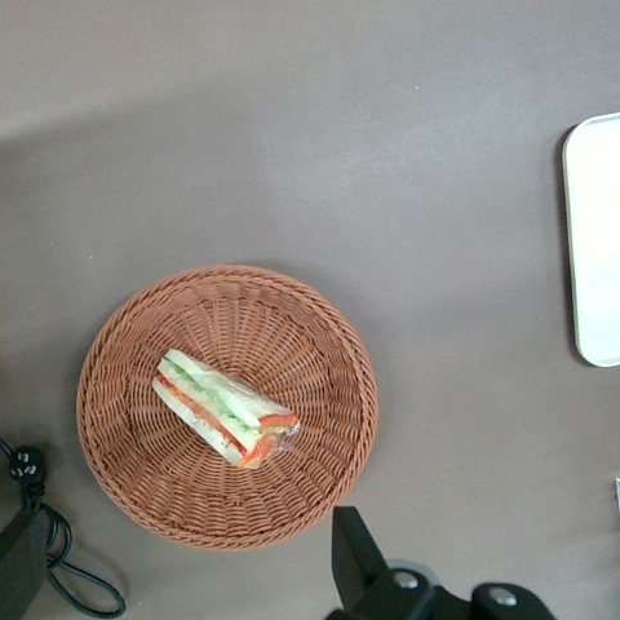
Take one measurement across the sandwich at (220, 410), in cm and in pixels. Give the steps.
Physical size ≈ 6.1 cm
Endpoints: (205, 439), (237, 381)
Apparent size = √((237 - 205)² + (439 - 381)²) = 66 px
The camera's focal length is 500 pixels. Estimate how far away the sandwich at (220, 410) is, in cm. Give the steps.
Distance from the camera = focal length × physical size / apparent size = 500 × 6.1 / 66 = 46.2 cm
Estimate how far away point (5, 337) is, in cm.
51.5
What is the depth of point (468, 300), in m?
0.533
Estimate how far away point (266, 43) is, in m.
0.486
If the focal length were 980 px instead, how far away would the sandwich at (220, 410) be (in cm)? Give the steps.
Distance from the camera = focal length × physical size / apparent size = 980 × 6.1 / 66 = 90.6 cm
